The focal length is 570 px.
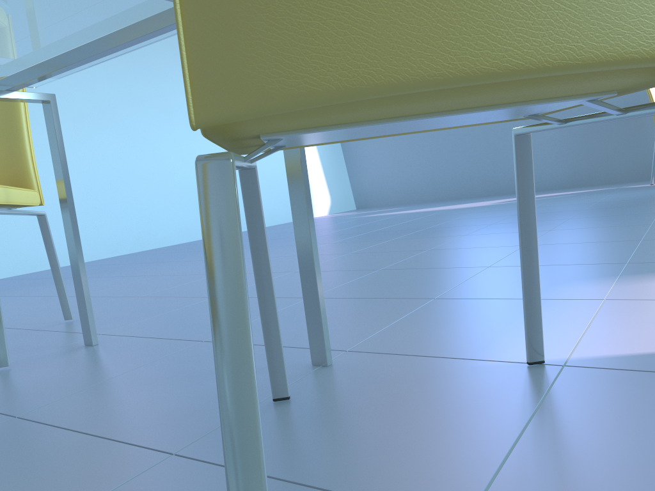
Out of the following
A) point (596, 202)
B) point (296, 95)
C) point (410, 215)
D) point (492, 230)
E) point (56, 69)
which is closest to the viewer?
point (296, 95)

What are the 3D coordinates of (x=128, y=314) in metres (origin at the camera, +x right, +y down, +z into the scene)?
(-0.56, 0.19, 1.60)

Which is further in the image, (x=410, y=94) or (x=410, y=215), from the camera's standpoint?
(x=410, y=215)

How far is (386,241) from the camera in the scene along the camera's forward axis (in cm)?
261

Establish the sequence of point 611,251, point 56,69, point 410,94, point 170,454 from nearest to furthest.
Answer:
point 410,94 → point 170,454 → point 56,69 → point 611,251

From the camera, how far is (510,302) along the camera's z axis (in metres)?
1.18

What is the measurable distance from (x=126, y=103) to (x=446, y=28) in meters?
3.96

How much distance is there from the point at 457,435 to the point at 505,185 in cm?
488

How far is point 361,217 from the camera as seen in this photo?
4584 mm

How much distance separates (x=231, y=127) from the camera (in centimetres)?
38

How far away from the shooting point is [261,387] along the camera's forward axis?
2.79 ft

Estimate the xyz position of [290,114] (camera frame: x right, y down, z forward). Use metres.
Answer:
(-0.02, -0.09, 0.38)

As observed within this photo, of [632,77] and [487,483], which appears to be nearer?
[632,77]

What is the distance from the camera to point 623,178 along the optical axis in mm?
4662

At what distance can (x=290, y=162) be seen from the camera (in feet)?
2.90

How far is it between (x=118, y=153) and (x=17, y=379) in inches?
120

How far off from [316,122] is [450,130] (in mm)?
5238

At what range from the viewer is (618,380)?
2.32 feet

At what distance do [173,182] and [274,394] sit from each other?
3.65 meters

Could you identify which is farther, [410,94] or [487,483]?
[487,483]

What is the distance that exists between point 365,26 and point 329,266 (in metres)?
1.72

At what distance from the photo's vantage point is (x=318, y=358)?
91 centimetres

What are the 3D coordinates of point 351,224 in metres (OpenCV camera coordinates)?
(0.17, -0.14, 3.94)
